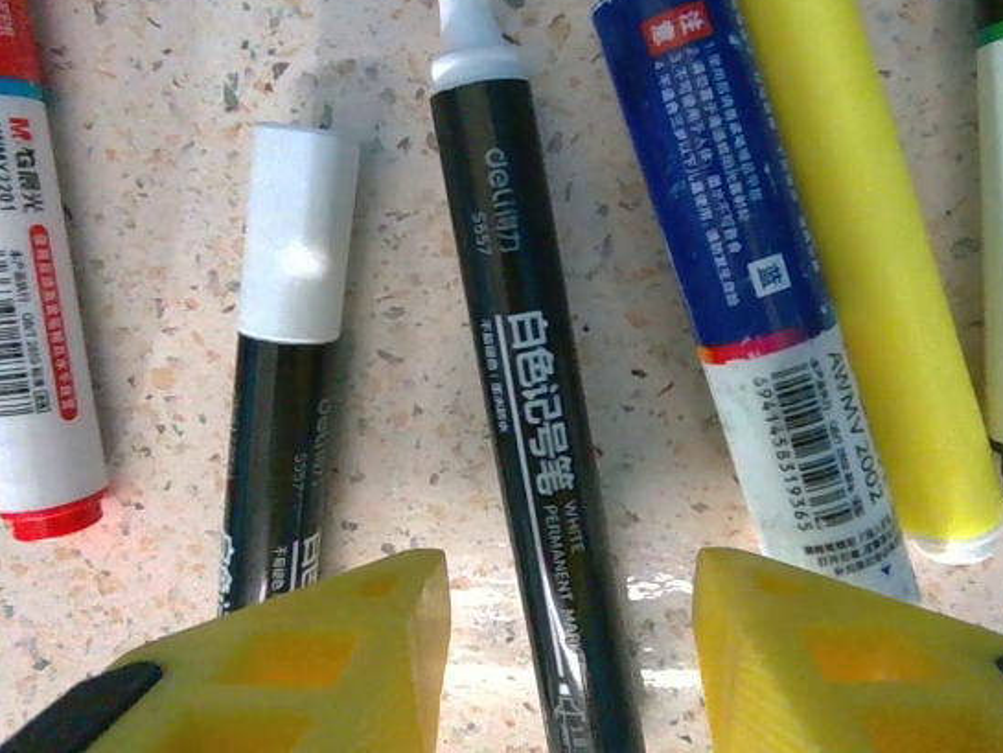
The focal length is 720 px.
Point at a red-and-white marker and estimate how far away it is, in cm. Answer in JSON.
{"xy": [24, 238], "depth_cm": 10.9}
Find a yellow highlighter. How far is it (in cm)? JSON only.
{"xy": [853, 201], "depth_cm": 9.3}
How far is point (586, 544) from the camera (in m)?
0.10
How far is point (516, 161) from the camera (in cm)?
9.8
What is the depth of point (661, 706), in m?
0.12
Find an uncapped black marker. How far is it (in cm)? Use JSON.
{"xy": [521, 424], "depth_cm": 10.1}
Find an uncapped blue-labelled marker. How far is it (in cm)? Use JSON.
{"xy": [740, 238], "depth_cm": 9.2}
